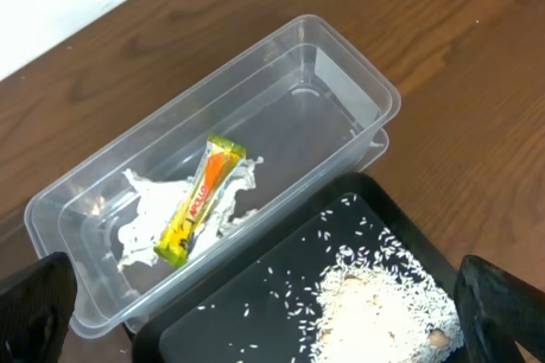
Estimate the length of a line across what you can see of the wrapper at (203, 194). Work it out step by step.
Actual size ≈ 13.5 cm
Opposite edges: (170, 262), (230, 140)
Size in pixels = √((230 − 170)² + (262 − 140)²) = 136 px
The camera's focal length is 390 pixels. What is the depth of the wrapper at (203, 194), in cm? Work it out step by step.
Distance = focal length × actual size ÷ size in pixels = 390 × 13.5 ÷ 136 = 38.7 cm
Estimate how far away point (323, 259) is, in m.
0.378
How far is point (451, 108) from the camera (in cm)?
42.7
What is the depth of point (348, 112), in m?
0.422
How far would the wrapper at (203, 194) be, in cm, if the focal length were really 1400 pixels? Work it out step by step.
Distance = focal length × actual size ÷ size in pixels = 1400 × 13.5 ÷ 136 = 139.0 cm
